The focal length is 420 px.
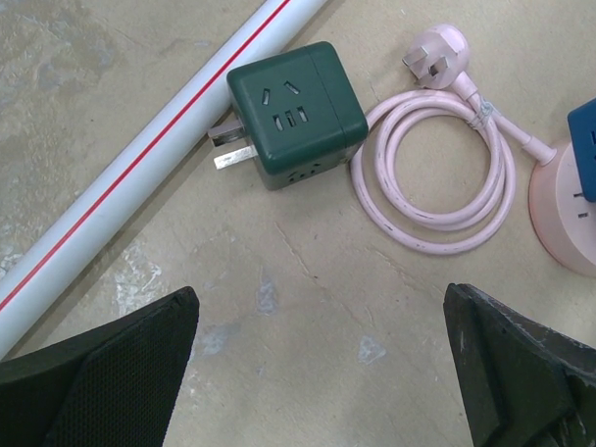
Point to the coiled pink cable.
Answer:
(433, 241)

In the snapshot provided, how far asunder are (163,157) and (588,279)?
28.1cm

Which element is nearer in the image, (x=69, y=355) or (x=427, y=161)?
(x=69, y=355)

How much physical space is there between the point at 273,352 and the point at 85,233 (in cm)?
11.8

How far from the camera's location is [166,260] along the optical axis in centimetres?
25.1

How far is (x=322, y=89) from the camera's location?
0.209 metres

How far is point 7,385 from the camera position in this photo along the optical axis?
0.073 meters

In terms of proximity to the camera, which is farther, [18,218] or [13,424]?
[18,218]

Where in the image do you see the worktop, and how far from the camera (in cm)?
[75,102], 25.9 cm

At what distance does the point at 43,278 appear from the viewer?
0.222 metres

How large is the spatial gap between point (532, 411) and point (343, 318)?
177 mm

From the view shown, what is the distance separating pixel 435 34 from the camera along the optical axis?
241 mm

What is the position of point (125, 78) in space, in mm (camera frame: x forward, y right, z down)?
(262, -101, -86)

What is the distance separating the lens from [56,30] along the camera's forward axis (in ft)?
0.864

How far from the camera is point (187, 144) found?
0.241 metres

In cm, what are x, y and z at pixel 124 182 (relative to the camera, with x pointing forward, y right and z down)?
(22.9, -8.9, -2.1)

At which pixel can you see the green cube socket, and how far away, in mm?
(296, 112), 206 mm

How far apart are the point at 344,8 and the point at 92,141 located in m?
0.177

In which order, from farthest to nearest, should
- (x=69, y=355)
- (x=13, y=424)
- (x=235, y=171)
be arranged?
(x=235, y=171) > (x=69, y=355) > (x=13, y=424)

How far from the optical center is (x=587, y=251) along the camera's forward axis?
0.237m
